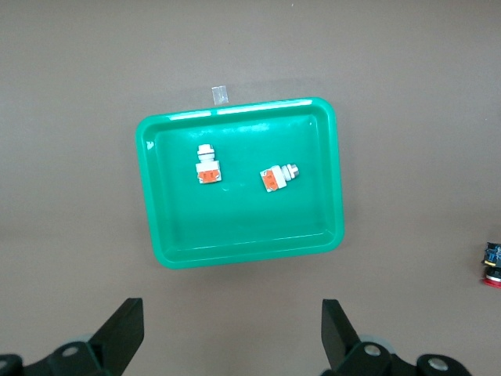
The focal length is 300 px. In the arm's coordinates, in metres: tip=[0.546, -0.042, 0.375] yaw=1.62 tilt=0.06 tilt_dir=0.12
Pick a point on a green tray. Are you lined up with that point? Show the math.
Green tray: at (227, 221)
Going straight down, the gripper lands at: (246, 193)
Offset right in the picture ~ -0.036 m
Offset up in the picture ~ -0.050 m
Picture right, in the arm's axes = (cos(yaw), sin(yaw)) = (cos(1.62), sin(1.62)) = (-0.049, 0.999)
Picture up, in the arm's axes = (-sin(yaw), cos(yaw)) = (-0.999, -0.049)
Move = offset right * picture right + offset up * picture up = -0.036 * (-0.049, 0.999) + (-0.050) * (-0.999, -0.049) = (0.052, -0.034) m
Target = tip + move = (0.546, -0.042) + (0.052, -0.034) = (0.598, -0.076) m
Length of the move = sqrt(0.052**2 + (-0.034)**2) = 0.062 m
Lined up (within 0.02 m)? 0.062 >= 0.02, so no
